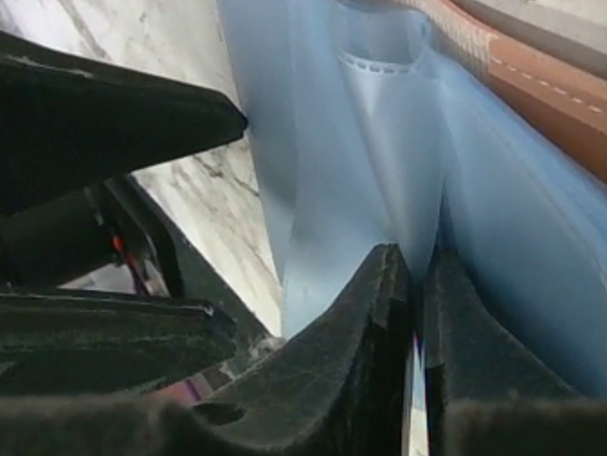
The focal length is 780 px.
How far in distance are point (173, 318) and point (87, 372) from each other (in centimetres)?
1.9

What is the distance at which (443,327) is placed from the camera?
0.100 metres

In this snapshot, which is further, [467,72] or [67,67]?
[67,67]

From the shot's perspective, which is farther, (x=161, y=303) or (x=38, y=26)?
(x=38, y=26)

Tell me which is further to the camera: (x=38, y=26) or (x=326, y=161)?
(x=38, y=26)

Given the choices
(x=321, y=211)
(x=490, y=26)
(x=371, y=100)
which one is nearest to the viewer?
(x=490, y=26)

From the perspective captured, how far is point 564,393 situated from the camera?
0.079 metres

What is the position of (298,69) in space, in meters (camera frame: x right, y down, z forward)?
(-0.001, -0.030, 0.151)

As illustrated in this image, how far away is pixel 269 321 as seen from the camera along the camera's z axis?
1.008ft

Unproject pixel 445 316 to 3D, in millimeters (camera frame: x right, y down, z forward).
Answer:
(19, 12, 104)

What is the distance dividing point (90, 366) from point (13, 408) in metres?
0.120

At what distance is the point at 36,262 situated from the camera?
1.529 feet

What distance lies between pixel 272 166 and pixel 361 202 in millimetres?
39

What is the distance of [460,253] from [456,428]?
93 mm

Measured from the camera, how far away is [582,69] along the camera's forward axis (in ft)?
0.321

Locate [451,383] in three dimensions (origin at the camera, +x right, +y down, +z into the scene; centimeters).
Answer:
(1.6, 1.6, 8.2)

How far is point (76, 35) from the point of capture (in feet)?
1.302

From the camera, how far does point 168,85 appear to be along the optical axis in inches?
7.05

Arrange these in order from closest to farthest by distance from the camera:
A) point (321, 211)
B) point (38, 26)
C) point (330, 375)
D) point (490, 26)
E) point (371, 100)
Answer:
point (330, 375)
point (490, 26)
point (371, 100)
point (321, 211)
point (38, 26)

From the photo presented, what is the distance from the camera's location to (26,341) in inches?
5.63

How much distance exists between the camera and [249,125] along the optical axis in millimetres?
188

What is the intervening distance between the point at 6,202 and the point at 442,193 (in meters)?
0.120

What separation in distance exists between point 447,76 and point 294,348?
1.90 inches
